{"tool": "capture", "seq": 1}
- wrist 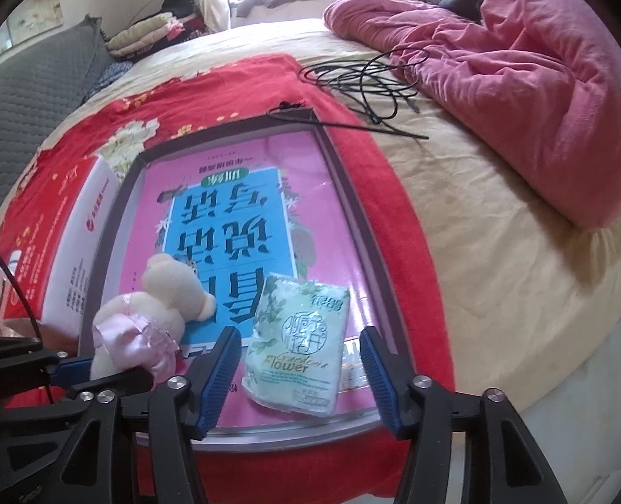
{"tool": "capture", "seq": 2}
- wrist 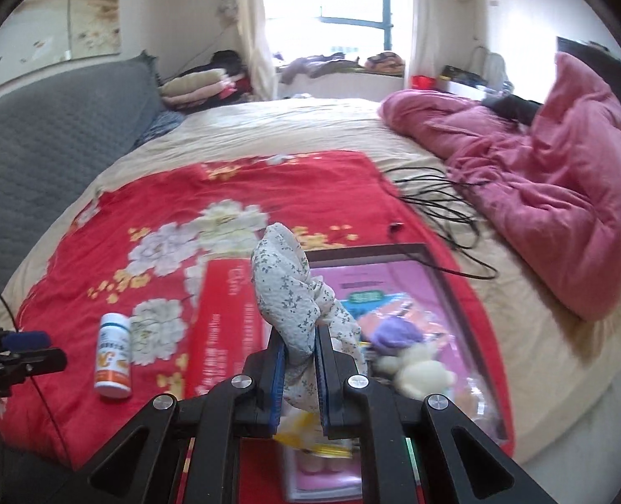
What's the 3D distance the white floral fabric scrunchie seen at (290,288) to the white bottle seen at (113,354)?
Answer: 11.1 in
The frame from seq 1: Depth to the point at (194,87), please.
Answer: 17.2 in
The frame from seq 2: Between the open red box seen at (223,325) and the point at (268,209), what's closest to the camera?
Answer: the open red box seen at (223,325)
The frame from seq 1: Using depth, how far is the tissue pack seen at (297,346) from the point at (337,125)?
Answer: 7.3 in
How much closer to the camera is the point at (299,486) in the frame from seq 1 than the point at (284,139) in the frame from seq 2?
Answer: 29.5 in
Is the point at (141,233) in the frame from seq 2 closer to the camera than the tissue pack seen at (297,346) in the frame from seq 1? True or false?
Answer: false
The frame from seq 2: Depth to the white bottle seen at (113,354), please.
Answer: 8.9 in
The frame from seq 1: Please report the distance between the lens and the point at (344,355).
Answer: 6.0 in
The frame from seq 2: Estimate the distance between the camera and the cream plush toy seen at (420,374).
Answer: 7.6 in
